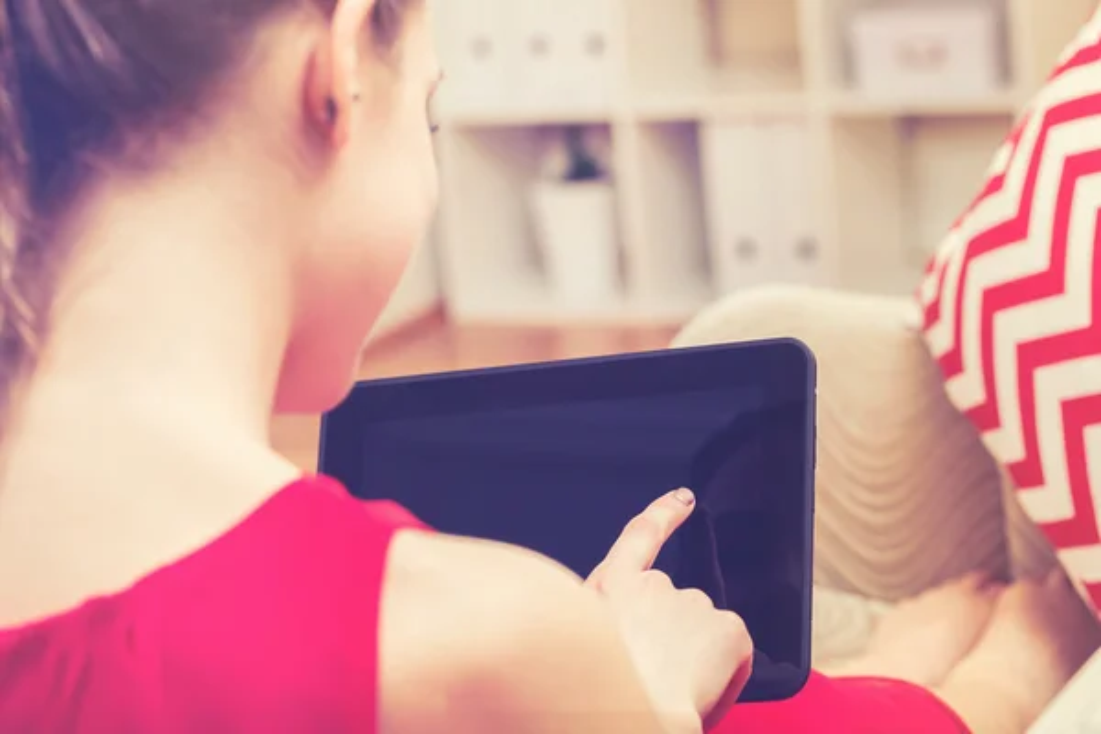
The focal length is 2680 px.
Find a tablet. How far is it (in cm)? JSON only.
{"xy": [613, 468], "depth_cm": 129.1}
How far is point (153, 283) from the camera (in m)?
1.11
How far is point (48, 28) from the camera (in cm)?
109.8
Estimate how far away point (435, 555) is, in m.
1.10
